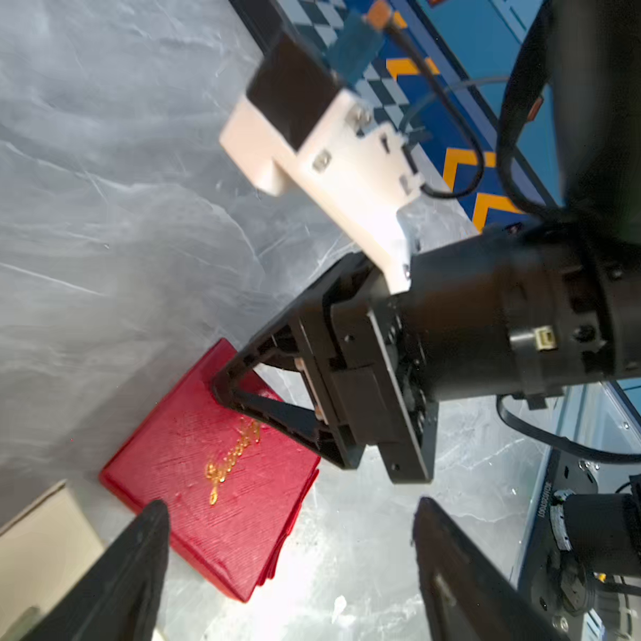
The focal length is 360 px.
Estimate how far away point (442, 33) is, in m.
0.519
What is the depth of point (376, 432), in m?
0.126
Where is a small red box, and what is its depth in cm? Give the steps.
Pixel: (232, 517)
Opposite edges: (157, 405), (291, 528)
Span in pixels = sqrt((291 - 157)**2 + (528 - 405)**2) = 182 px
Actual span ~ 9.0 cm
Depth = focal length * actual span / span in pixels = 360 * 9.0 / 182 = 17.8 cm
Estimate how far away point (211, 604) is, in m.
0.186
